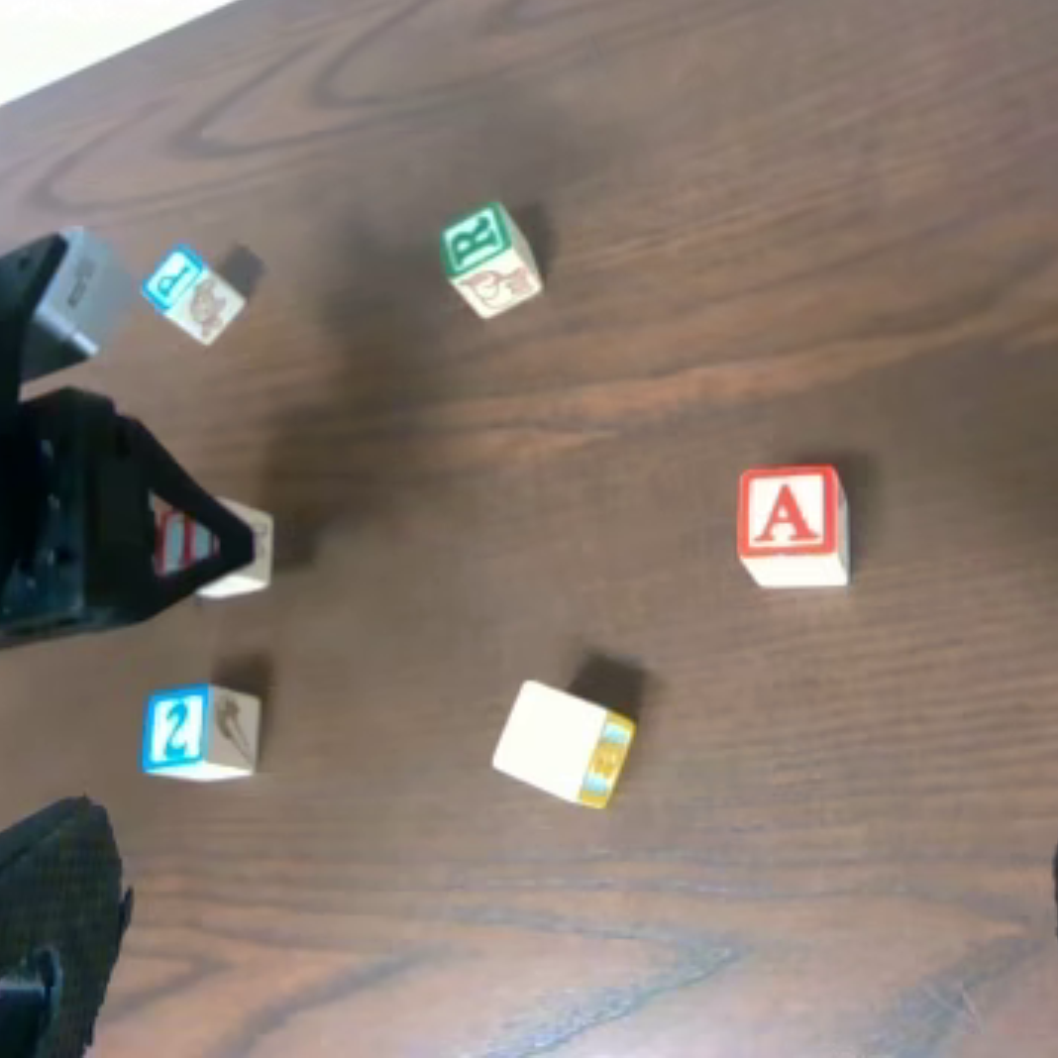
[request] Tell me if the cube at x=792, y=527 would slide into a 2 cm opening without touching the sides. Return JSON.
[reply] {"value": false}
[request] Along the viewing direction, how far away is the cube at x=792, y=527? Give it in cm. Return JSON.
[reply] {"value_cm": 30}
